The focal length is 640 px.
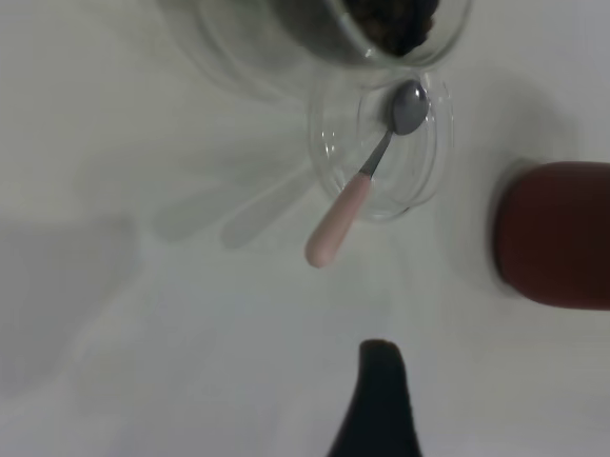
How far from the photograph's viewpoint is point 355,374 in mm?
336

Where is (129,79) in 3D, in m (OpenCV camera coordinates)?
(-0.066, -0.056, 0.246)

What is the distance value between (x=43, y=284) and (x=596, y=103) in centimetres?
44.5

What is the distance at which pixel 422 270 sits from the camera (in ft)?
1.22

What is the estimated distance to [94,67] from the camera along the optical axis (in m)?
0.24

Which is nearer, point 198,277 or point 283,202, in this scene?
point 198,277

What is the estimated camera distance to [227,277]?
0.915 feet

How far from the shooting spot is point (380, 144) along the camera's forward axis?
1.117ft

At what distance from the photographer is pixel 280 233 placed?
299mm

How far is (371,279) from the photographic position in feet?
1.12

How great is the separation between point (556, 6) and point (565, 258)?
0.20m

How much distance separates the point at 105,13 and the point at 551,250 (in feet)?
0.89

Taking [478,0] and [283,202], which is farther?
[478,0]

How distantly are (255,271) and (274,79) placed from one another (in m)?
0.09

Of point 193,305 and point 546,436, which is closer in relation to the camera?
point 193,305

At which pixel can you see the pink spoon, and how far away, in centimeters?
[357,195], 27.7 centimeters

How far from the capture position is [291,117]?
0.30 m

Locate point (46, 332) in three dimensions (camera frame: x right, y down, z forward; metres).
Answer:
(-0.090, 0.036, 0.227)
